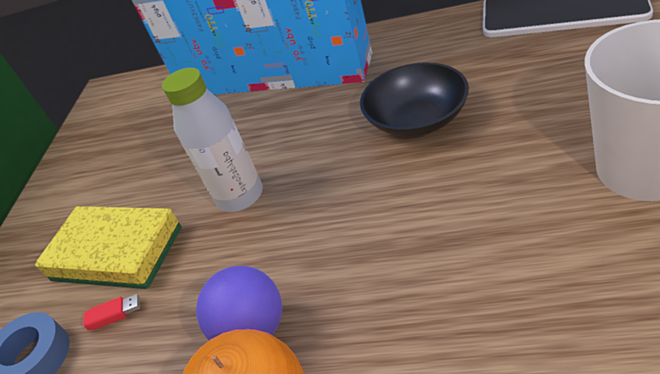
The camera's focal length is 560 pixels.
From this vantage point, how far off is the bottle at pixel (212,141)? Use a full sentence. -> The image puts the bottle at pixel (212,141) at a depth of 17.2 inches.
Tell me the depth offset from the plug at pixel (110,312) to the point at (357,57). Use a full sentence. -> The offset in depth of the point at (357,57) relative to the plug at pixel (110,312) is 5.1 inches.
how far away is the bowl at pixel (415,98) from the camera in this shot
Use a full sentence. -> The range from the camera to the bowl at pixel (415,98) is 21.0 inches.
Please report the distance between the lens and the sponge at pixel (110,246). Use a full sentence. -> The distance from the camera to the sponge at pixel (110,246) is 18.1 inches.
